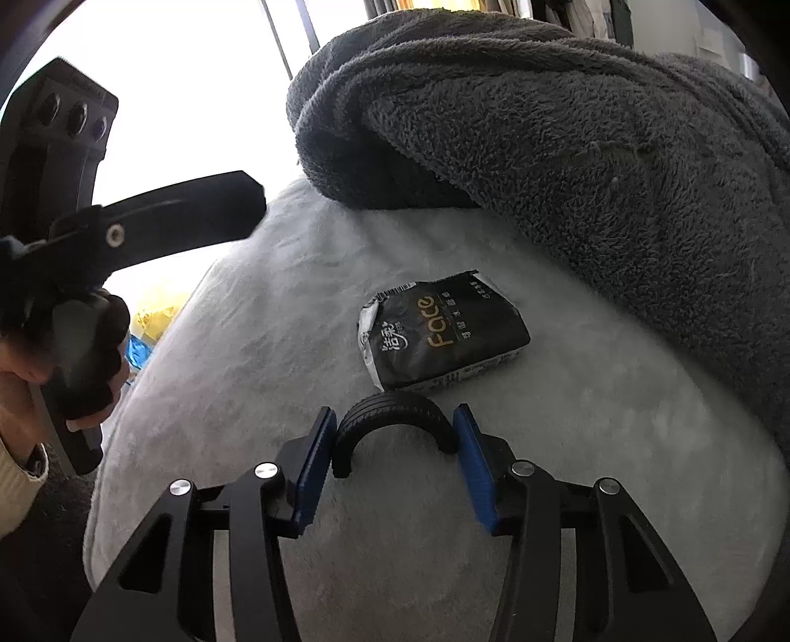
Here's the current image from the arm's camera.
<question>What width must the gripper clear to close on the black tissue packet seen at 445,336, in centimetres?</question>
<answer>Around 7.6 centimetres.</answer>
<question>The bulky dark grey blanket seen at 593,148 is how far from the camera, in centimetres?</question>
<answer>Around 10.4 centimetres.</answer>
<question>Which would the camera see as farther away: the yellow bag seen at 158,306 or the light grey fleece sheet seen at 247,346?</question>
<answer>The yellow bag.</answer>
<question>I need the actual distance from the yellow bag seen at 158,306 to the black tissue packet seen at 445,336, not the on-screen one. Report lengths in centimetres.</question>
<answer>Around 111.3 centimetres.</answer>
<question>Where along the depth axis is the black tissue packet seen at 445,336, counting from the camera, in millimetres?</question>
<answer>Around 133 millimetres.</answer>
